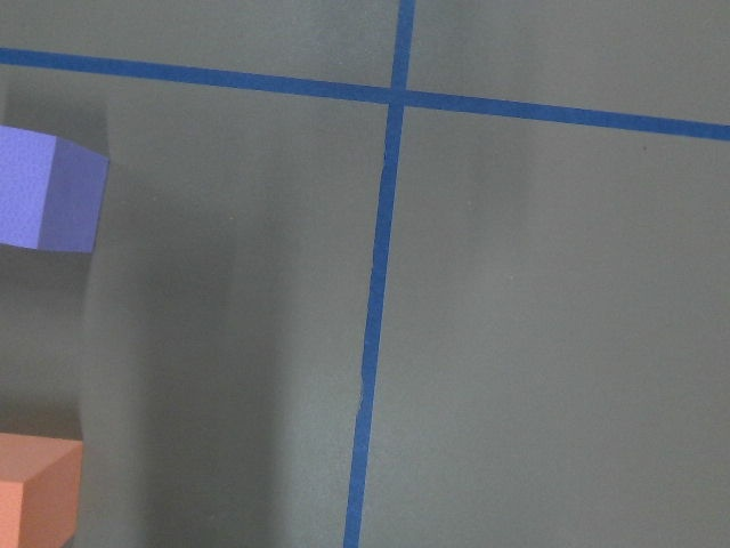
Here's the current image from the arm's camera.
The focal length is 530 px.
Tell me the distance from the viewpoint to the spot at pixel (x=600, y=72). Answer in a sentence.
The spot at pixel (x=600, y=72) lies at roughly 344 mm from the camera.

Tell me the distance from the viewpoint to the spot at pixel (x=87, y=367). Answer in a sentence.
The spot at pixel (x=87, y=367) lies at roughly 338 mm from the camera.

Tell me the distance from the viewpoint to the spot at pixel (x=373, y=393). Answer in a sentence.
The spot at pixel (x=373, y=393) lies at roughly 344 mm from the camera.

